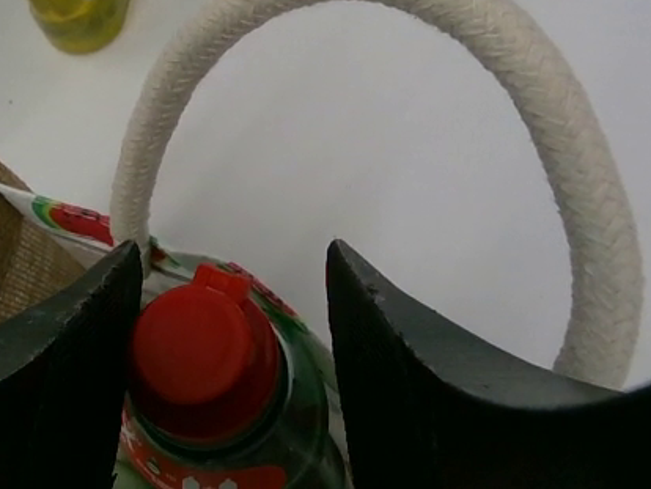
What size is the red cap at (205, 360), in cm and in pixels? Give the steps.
Actual size ~ 3.2 cm
Edge pixels: (205, 266), (205, 441)
Size in pixels = 441 - 266 = 175 px
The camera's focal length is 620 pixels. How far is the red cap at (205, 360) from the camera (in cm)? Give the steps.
Depth = focal length * actual size / size in pixels = 620 * 3.2 / 175 = 11.3 cm
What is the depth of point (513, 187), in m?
0.337
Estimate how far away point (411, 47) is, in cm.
38.1
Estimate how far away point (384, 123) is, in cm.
35.9
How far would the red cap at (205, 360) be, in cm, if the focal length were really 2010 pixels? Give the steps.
Depth = focal length * actual size / size in pixels = 2010 * 3.2 / 175 = 36.8 cm
